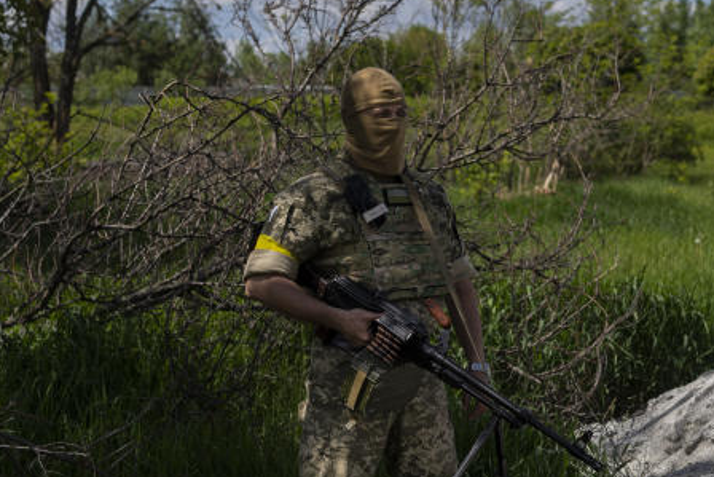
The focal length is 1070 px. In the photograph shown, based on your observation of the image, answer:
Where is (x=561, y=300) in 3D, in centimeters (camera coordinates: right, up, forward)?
(118, -36, 610)

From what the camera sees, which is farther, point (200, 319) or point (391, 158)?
point (200, 319)

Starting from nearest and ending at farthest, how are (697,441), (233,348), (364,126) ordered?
(364,126) < (697,441) < (233,348)

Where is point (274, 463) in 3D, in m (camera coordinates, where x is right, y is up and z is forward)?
(-0.34, -0.95, 4.52)

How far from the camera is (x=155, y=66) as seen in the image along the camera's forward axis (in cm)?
2008

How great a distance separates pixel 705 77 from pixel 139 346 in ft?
155

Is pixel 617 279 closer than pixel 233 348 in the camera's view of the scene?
No

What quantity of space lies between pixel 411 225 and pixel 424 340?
0.40m

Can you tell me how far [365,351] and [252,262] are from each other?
436 mm

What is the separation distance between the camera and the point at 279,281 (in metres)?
3.22

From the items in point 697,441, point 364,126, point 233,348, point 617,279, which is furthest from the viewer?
point 617,279

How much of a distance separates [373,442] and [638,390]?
3.13 m

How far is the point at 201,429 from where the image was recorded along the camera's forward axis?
4.92 m

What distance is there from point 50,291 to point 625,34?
12.4 meters

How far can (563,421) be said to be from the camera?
5.31m

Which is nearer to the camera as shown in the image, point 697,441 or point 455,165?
point 697,441

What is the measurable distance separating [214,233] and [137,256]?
0.71 meters

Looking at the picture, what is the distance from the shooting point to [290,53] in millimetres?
5509

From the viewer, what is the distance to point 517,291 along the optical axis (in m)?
6.16

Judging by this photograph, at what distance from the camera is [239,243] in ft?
17.4

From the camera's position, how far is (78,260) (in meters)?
5.53

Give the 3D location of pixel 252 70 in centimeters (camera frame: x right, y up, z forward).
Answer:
(-60, 97, 636)

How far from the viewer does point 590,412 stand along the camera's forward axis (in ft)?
18.0
